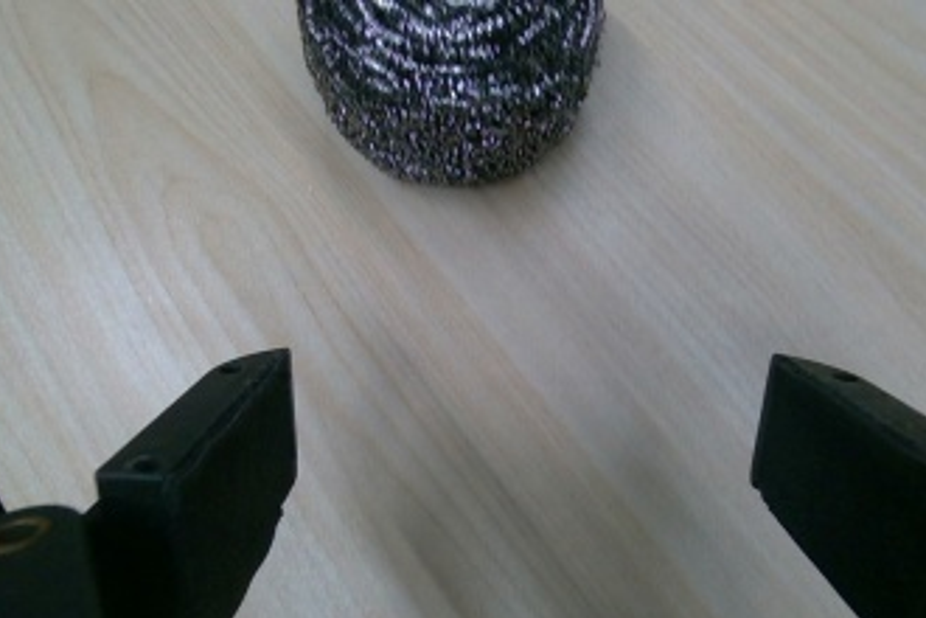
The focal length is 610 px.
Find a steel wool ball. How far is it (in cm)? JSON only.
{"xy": [453, 77], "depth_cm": 10.9}
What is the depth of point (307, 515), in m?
0.128
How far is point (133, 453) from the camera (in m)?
0.065
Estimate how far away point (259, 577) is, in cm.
12.6
